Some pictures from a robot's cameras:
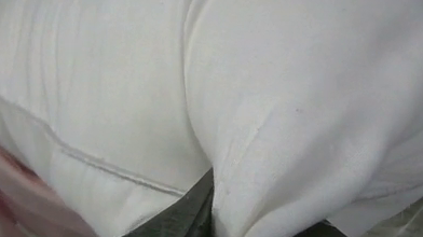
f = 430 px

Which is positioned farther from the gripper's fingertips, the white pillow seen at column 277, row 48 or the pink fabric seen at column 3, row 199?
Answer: The pink fabric.
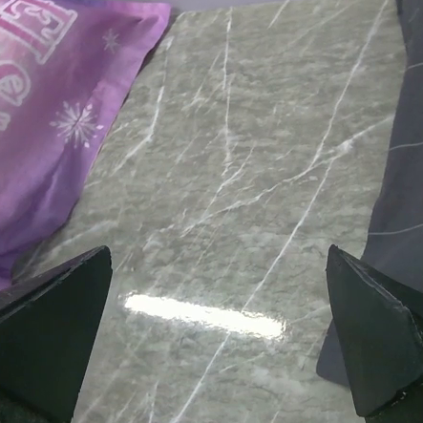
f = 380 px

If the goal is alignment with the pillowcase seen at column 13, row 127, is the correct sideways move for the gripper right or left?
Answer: Left.
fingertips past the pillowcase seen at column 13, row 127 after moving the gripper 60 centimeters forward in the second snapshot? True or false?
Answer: True.
